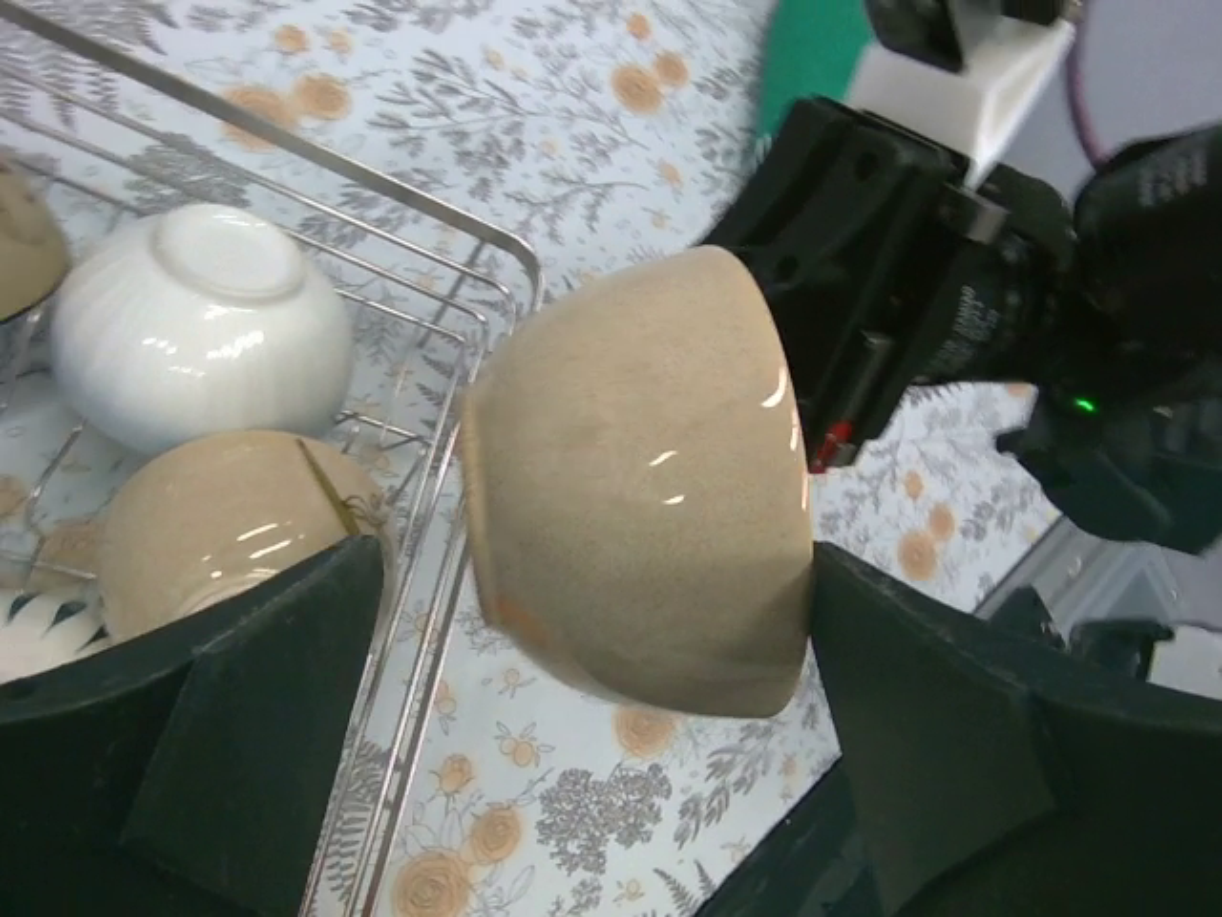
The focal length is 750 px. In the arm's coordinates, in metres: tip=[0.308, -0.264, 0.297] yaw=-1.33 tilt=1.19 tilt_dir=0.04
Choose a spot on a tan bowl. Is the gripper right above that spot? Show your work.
Tan bowl: at (231, 507)
Spot straight below the gripper: (589, 555)
Offset right in the picture ≈ -0.064 m
Offset up in the picture ≈ 0.032 m
Picture right, in the arm's axes = (cos(yaw), sin(yaw)) = (cos(-1.33), sin(-1.33)) = (0.238, -0.971)
Picture up, in the arm's axes = (-sin(yaw), cos(yaw)) = (0.971, 0.238)
Move = offset right × picture right + offset up × picture up = -0.064 × (0.238, -0.971) + 0.032 × (0.971, 0.238) = (0.016, 0.070) m
New position = tip + move = (0.308, -0.264) + (0.016, 0.070) = (0.324, -0.194) m
Length of the move = √(0.016² + 0.070²) = 0.072 m
Lined up (within 0.02 m)? 0.072 ≥ 0.02, so no
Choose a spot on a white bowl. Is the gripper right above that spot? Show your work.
White bowl: at (197, 325)
Spot straight below the gripper: (589, 555)
Offset right in the picture ≈ -0.085 m
Offset up in the picture ≈ 0.098 m
Picture right, in the arm's axes = (cos(yaw), sin(yaw)) = (cos(-1.33), sin(-1.33)) = (0.238, -0.971)
Picture up, in the arm's axes = (-sin(yaw), cos(yaw)) = (0.971, 0.238)
Move = offset right × picture right + offset up × picture up = -0.085 × (0.238, -0.971) + 0.098 × (0.971, 0.238) = (0.075, 0.106) m
New position = tip + move = (0.308, -0.264) + (0.075, 0.106) = (0.383, -0.158) m
Length of the move = √(0.075² + 0.106²) = 0.130 m
Lined up (within 0.02 m)? 0.130 ≥ 0.02, so no
